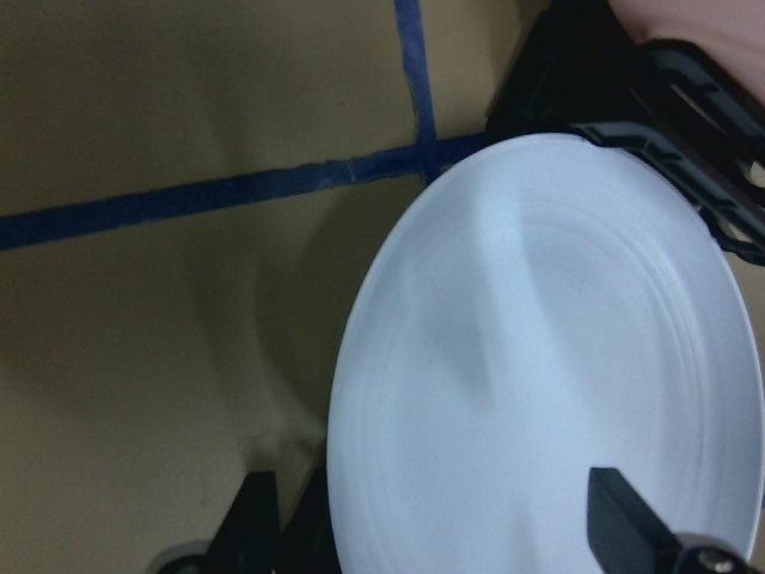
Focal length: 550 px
To get the tool pointing straight at the plate @ (548, 328), which way do I go and by how much?
A) left by 4.9 cm and up by 3.6 cm
B) right by 4.9 cm and up by 3.6 cm
C) right by 4.9 cm and down by 3.6 cm
D) left by 4.9 cm and down by 3.6 cm
B
How far should I advance the hand so its fingertips are level with the plate @ (548, 328)?
A) 3.1 cm
B) 1.7 cm
C) 0.9 cm
D) 5.7 cm
D
